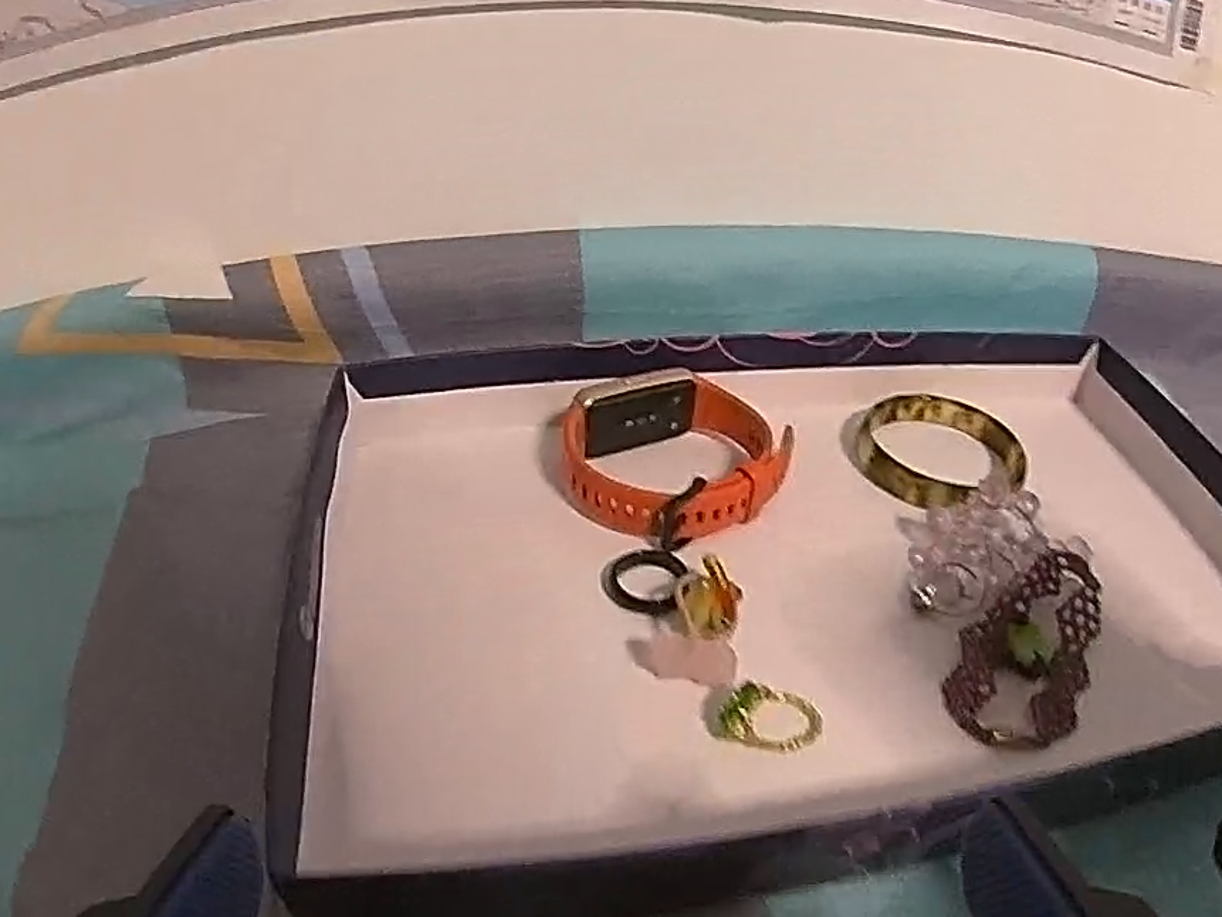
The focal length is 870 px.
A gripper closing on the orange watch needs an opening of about 6.7 centimeters.
